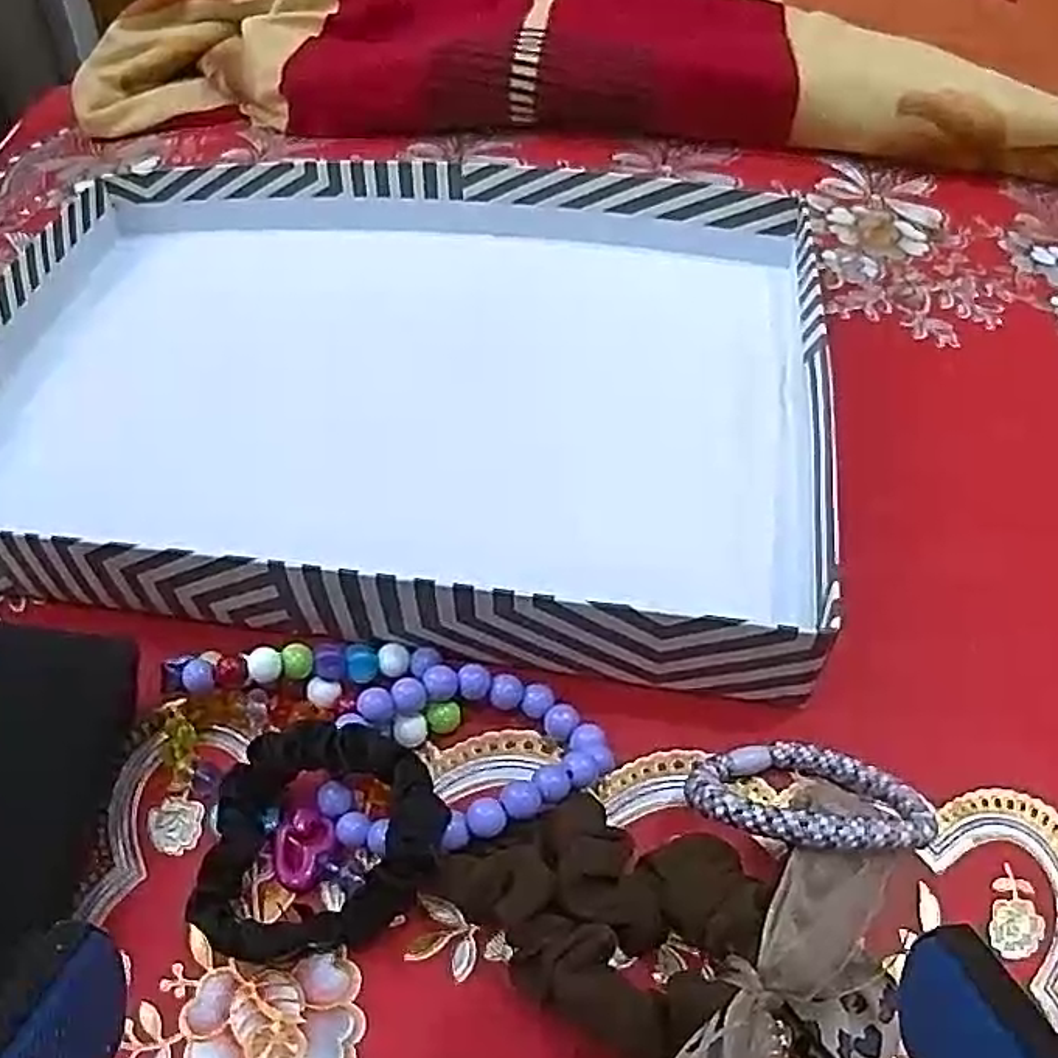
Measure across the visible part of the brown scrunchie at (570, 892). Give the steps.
Actual size ≈ 5.1 cm
Edge pixels: (525, 992), (673, 839)
Size in the image = √((673 − 525)² + (992 − 839)²) = 213 px
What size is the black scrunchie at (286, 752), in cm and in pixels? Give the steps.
Actual size ≈ 5.9 cm
Edge pixels: (292, 957), (355, 724)
Size in the image = √((355 − 292)² + (957 − 724)²) = 241 px
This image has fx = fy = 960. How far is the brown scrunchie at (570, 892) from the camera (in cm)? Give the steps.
Distance from the camera = focal length × actual size / size in the image = 960 × 5.1 / 213 = 23.0 cm
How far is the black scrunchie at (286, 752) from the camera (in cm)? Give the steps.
Distance from the camera = focal length × actual size / size in the image = 960 × 5.9 / 241 = 23.5 cm
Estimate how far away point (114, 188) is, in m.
0.40
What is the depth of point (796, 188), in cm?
42.2
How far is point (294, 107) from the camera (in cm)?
45.4
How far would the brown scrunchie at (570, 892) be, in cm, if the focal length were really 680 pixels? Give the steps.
Distance from the camera = focal length × actual size / size in the image = 680 × 5.1 / 213 = 16.3 cm
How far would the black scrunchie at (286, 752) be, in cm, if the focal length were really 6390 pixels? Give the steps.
Distance from the camera = focal length × actual size / size in the image = 6390 × 5.9 / 241 = 156.4 cm
